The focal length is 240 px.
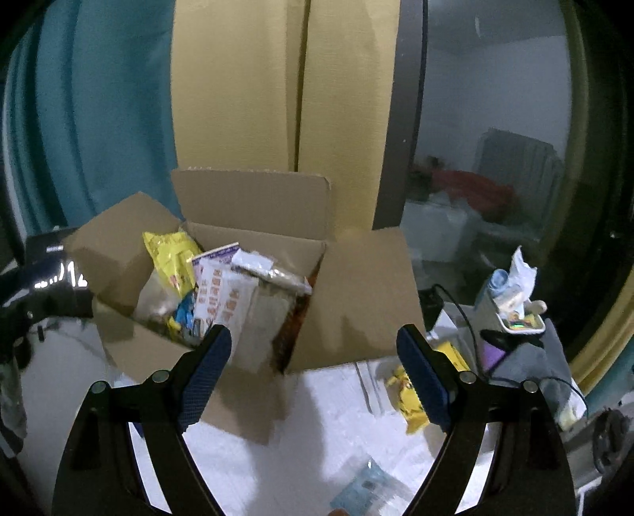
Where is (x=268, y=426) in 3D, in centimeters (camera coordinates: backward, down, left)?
(-20.2, 17.1, 4.8)

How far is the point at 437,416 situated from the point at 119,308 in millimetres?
378

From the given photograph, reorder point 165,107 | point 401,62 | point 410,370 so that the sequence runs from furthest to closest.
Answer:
point 165,107, point 401,62, point 410,370

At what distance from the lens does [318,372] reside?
324 mm

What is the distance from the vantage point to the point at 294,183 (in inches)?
12.43

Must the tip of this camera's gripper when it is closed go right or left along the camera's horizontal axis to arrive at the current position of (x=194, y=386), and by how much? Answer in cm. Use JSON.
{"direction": "left", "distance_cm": 4.3}

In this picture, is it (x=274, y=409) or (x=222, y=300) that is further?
(x=222, y=300)

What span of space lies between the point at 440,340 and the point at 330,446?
23.3cm

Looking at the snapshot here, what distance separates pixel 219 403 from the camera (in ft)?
0.662

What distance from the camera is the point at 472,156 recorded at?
438 mm

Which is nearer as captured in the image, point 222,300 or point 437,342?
point 222,300

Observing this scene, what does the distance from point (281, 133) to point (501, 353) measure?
0.390 metres

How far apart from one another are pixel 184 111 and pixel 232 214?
0.609 feet

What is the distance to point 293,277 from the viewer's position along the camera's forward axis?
0.304 meters

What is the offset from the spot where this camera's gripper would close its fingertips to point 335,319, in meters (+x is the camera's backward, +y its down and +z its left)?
(-0.094, 0.021, -0.018)

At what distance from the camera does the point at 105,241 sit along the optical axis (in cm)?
26.4

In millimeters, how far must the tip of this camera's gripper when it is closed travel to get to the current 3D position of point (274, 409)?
134

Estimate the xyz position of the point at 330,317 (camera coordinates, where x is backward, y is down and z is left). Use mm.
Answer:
(-228, 57, -15)

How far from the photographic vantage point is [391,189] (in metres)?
0.348

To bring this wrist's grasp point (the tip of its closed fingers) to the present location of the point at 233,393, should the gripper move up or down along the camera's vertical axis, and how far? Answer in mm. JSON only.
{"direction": "down", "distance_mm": 88}

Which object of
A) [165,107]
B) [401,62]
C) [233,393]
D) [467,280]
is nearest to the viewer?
[233,393]

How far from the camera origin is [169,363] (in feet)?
0.645

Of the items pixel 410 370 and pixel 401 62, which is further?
pixel 401 62

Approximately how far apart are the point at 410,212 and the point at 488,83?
1.256 ft

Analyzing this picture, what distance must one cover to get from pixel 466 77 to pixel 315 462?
2.308 feet

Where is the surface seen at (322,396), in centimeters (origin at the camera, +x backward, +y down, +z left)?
(-29.0, 18.5, -0.9)

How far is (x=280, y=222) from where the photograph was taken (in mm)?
368
